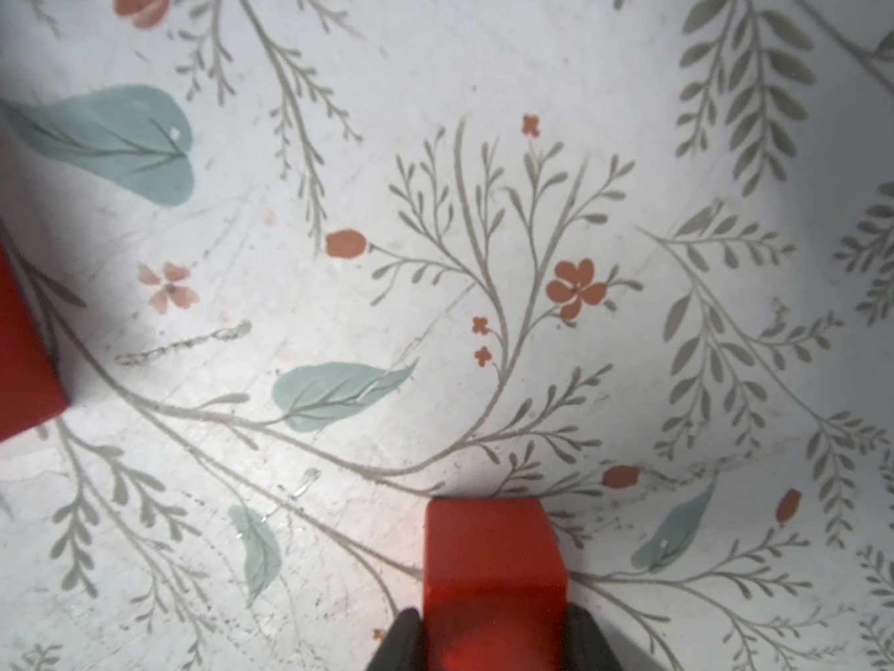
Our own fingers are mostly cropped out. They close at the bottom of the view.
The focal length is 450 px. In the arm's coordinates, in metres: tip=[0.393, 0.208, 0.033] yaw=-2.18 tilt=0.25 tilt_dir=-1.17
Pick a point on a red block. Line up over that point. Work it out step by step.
Red block: pixel (491, 549)
Spot straight below the gripper: (499, 635)
Error right in the picture ≈ -0.001 m
Error up in the picture ≈ 0.017 m
Picture right, in the arm's axes = (cos(yaw), sin(yaw)) = (cos(-2.18), sin(-2.18)) = (-0.572, -0.820)
Picture up, in the arm's axes = (-sin(yaw), cos(yaw)) = (0.820, -0.572)
Move = error right × picture right + error up × picture up = -0.001 × (-0.572, -0.820) + 0.017 × (0.820, -0.572) = (0.015, -0.009) m
New position = tip + move = (0.393, 0.208) + (0.015, -0.009) = (0.408, 0.199) m
Distance to move = √(0.015² + (-0.009)²) = 0.017 m
Already lined up (within 0.02 m)? 0.017 < 0.02, so yes
